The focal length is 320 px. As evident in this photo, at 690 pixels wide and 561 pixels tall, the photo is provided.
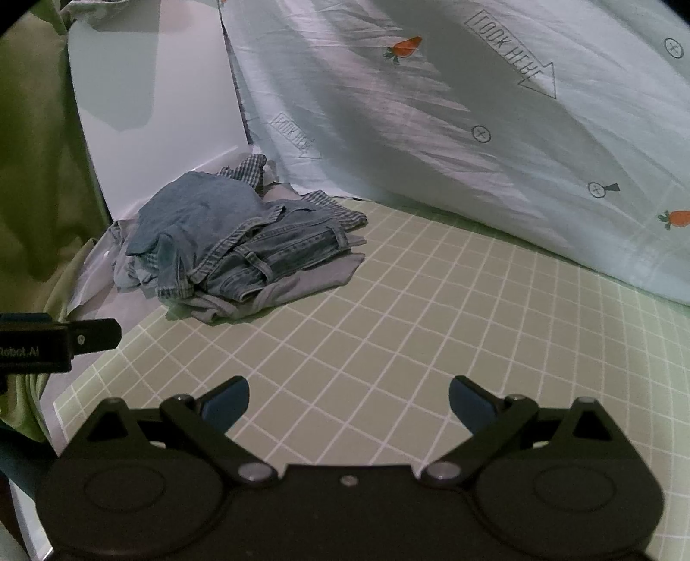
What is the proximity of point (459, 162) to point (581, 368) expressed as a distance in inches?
13.64

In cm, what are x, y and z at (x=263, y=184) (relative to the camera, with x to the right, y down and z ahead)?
(-21.0, -27.6, 71.3)

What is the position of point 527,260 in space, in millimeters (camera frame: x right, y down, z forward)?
(269, -61, 443)

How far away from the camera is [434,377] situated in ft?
0.99

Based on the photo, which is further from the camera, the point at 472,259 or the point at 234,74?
the point at 234,74

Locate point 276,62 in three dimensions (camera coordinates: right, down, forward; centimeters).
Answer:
(-15.3, -48.2, 51.2)

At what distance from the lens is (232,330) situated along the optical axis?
0.37 metres

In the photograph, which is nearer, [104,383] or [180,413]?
[180,413]

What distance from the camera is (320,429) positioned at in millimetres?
268

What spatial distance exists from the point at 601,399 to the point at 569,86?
0.37m

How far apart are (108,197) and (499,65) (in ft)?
2.43

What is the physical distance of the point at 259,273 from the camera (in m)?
0.40

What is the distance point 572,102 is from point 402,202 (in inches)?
14.34

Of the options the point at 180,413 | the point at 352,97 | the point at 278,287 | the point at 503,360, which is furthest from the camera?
the point at 352,97

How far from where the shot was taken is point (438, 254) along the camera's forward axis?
46.6cm

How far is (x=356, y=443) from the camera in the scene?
0.26 meters

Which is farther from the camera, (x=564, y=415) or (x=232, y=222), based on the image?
(x=232, y=222)

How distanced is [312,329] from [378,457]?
168 millimetres

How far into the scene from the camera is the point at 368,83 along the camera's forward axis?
45.1 centimetres

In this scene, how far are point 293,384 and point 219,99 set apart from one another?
0.70 meters

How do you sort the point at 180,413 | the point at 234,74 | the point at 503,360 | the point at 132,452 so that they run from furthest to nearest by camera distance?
the point at 234,74 → the point at 503,360 → the point at 180,413 → the point at 132,452

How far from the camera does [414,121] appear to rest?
453mm

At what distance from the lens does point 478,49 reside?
1.014 feet
